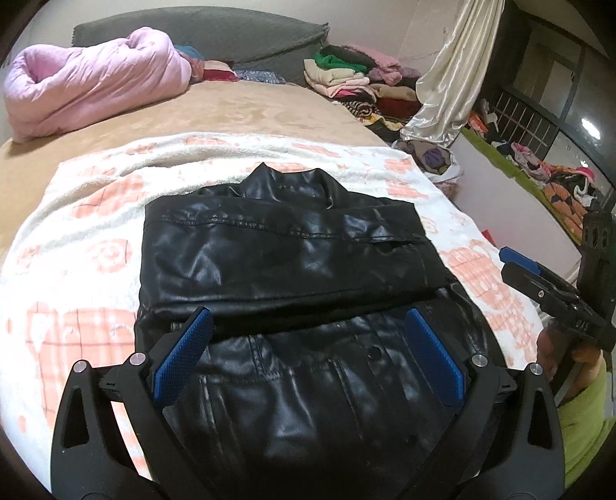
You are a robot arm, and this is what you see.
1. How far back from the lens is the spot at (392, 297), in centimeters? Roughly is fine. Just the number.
28
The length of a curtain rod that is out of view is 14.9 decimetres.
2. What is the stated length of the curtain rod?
14.9 decimetres
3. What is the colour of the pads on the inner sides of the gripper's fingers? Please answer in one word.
Blue
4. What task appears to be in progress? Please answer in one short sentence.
A garment appears to be being folded on a bed.
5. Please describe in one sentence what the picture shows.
The picture shows a shiny black garment lying partly folded on a patterned cloth on a bed, with a gripper in the foreground, a second hand-held device at the right, and piles of clothes in the background.
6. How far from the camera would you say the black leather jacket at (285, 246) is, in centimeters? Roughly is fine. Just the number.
27
